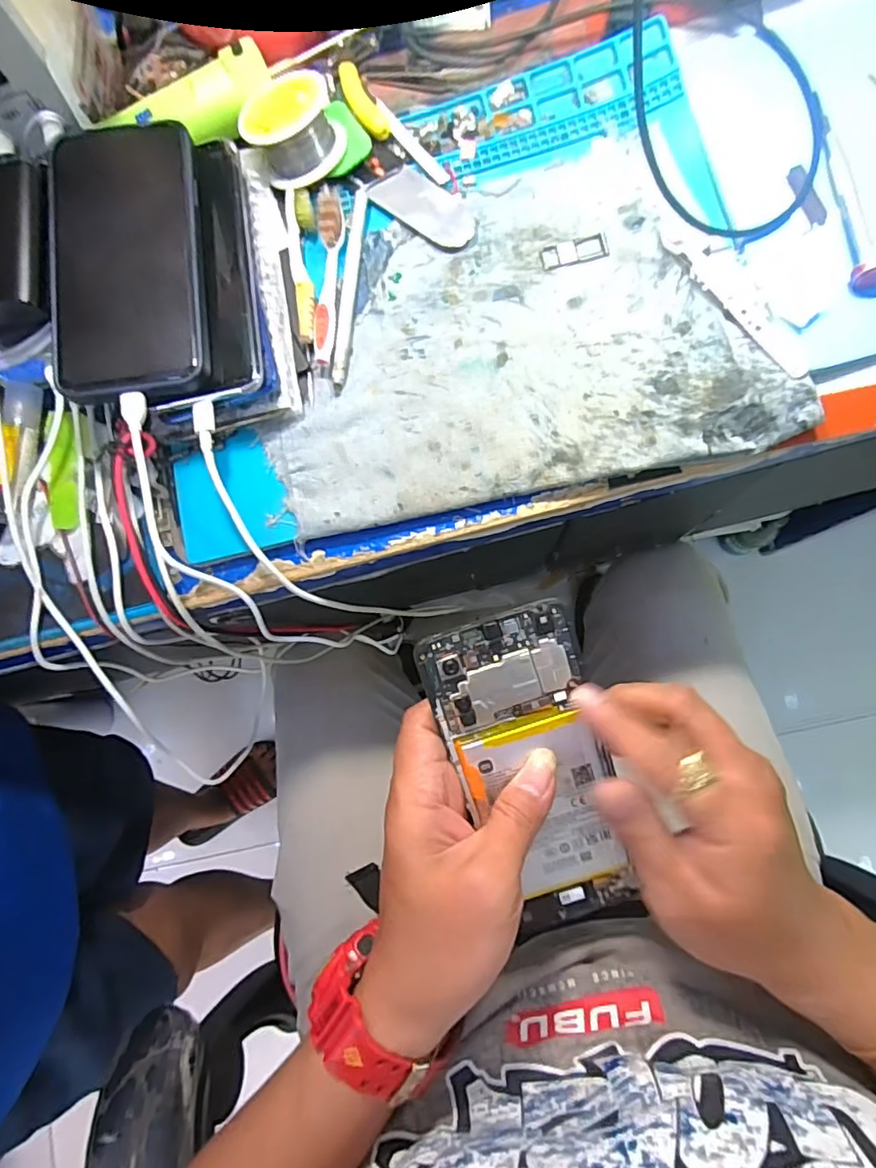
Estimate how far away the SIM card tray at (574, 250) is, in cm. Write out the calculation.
Edge pixels: (539, 261), (607, 244)
Actual span across the view: about 4.1 cm
Apparent span = sqrt((607 - 539)^2 + (261 - 244)^2) = 70 px
Focal length: about 550 px
Depth = focal length * actual span / apparent span = 550 * 4.1 / 70 = 32.2 cm
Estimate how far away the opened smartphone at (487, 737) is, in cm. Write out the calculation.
Edge pixels: (486, 618), (586, 920)
Actual span across the view: about 15.6 cm
Apparent span = sqrt((586 - 486)^2 + (920 - 618)^2) = 318 px
Depth = focal length * actual span / apparent span = 550 * 15.6 / 318 = 27.0 cm
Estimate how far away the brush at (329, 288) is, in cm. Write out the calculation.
Edge pixels: (330, 186), (329, 384)
Actual span across the view: about 11.7 cm
Apparent span = sqrt((330 - 329)^2 + (384 - 186)^2) = 198 px
Depth = focal length * actual span / apparent span = 550 * 11.7 / 198 = 32.5 cm
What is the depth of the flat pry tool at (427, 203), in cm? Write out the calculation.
Edge pixels: (374, 181), (468, 244)
Actual span across the view: about 6.8 cm
Apparent span = sqrt((468 - 374)^2 + (244 - 181)^2) = 113 px
Depth = focal length * actual span / apparent span = 550 * 6.8 / 113 = 33.1 cm
